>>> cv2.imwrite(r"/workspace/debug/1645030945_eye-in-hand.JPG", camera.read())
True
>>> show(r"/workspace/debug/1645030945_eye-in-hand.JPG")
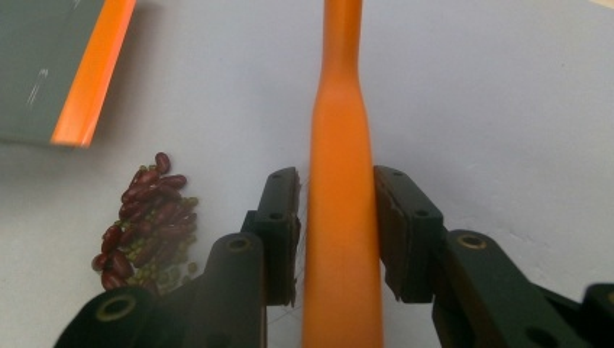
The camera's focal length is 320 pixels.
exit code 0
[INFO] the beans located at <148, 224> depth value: 16 cm
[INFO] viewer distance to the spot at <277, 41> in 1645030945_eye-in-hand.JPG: 24 cm
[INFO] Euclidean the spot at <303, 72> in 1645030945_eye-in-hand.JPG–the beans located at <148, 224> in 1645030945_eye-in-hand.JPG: 14 cm
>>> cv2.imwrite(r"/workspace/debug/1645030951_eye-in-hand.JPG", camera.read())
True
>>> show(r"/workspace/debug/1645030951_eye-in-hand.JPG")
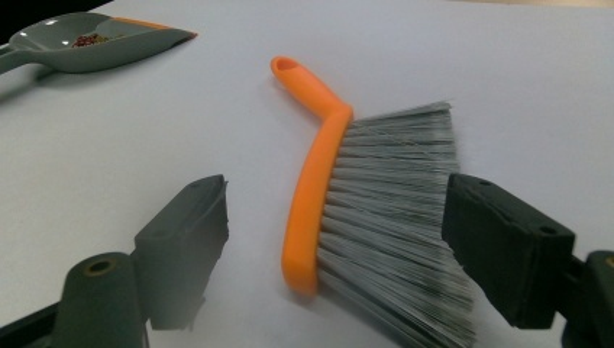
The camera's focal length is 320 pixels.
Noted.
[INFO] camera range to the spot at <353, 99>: 23 cm
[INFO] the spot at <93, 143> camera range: 24 cm
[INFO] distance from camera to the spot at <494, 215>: 7 cm
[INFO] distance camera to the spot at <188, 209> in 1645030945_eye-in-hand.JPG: 17 cm
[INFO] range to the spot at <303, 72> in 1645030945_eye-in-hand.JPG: 22 cm
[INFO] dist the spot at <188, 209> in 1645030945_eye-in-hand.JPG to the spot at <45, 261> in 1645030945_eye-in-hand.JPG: 8 cm
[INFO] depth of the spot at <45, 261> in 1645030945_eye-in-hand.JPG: 16 cm
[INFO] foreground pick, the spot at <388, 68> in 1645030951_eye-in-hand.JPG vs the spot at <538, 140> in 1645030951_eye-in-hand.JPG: the spot at <538, 140> in 1645030951_eye-in-hand.JPG
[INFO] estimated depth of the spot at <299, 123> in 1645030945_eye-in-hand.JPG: 20 cm
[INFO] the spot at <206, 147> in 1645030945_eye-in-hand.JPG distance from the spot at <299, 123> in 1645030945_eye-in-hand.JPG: 6 cm
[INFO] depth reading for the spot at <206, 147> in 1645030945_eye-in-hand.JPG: 19 cm
